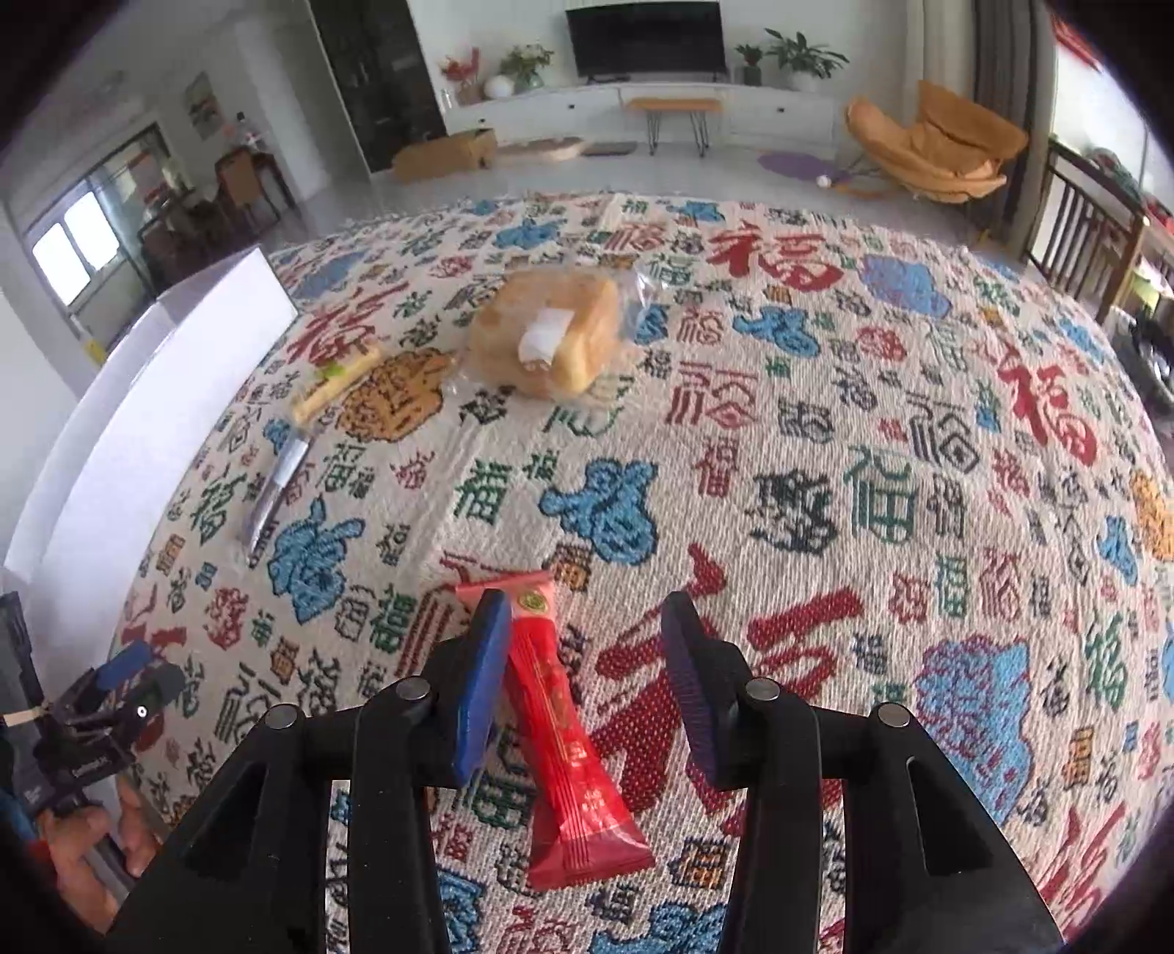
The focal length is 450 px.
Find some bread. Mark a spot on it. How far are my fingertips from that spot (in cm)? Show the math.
Where the fingertips would meet: pixel (585, 610), depth ~ 12.9 cm
Bread: pixel (547, 334), depth ~ 22.1 cm
Ahead = object depth - fingertip depth = 22.1 - 12.9 = 9.2 cm
Right of the fingertips ~ -1.9 cm
Down from the fingertips ~ -11.4 cm
Straight-line distance = sqrt(ahead**2 + right**2 + down**2) = sqrt(9.2**2 + (-1.9)**2 + (-11.4)**2) = 14.8 cm
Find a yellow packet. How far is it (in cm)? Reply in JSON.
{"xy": [338, 381], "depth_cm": 29.7}
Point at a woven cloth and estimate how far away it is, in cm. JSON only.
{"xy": [844, 440], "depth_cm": 21.6}
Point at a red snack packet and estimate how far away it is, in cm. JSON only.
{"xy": [566, 733], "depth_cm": 13.8}
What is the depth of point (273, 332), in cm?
37.7
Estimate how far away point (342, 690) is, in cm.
18.3
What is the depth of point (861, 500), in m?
0.20
